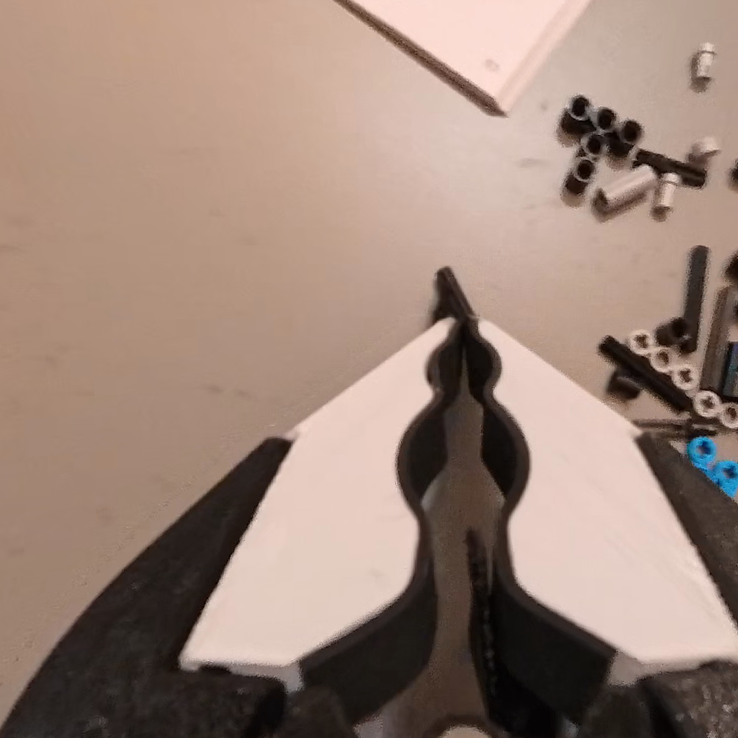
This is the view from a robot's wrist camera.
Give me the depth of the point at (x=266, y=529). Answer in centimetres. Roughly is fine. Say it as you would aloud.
Eight centimetres

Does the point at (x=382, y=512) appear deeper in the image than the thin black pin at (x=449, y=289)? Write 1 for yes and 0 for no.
0

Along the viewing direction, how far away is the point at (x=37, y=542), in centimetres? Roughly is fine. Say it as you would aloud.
Sixteen centimetres

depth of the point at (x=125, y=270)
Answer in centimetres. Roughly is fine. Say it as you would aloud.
Seventeen centimetres

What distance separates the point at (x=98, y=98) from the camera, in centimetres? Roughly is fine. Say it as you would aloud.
Seventeen centimetres

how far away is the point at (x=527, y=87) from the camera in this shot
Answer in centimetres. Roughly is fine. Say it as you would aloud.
Seventeen centimetres

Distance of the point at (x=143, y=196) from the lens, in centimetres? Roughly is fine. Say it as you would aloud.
Seventeen centimetres

